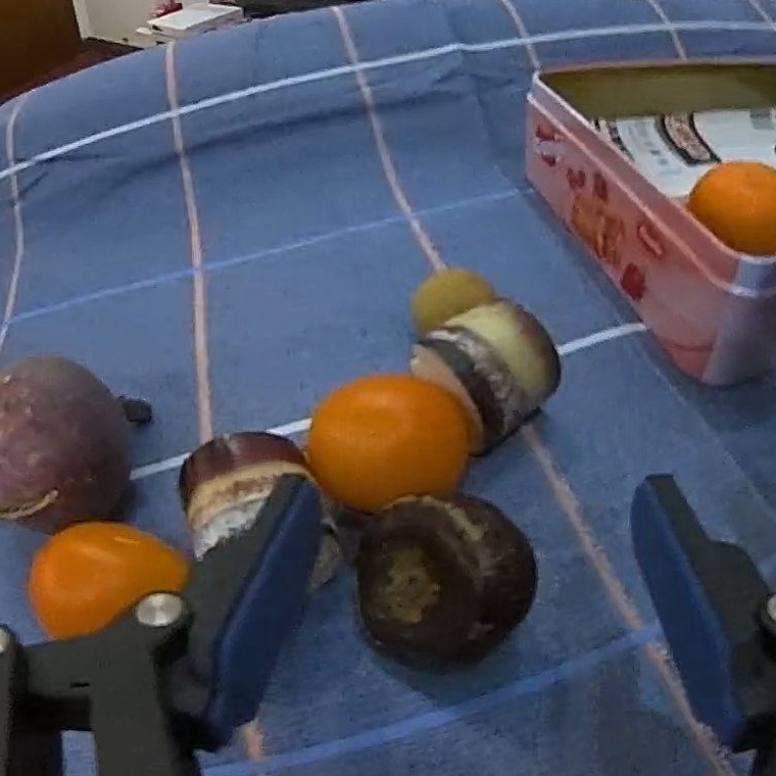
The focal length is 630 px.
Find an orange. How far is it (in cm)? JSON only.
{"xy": [393, 434], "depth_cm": 14.0}
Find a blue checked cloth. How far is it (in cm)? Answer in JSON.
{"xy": [212, 223], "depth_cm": 24.9}
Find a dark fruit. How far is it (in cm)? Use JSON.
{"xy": [444, 568], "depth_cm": 11.6}
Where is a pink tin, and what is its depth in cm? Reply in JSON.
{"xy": [717, 305], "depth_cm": 16.8}
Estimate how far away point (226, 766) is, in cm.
10.3
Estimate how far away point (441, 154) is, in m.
0.280
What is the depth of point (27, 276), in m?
0.225
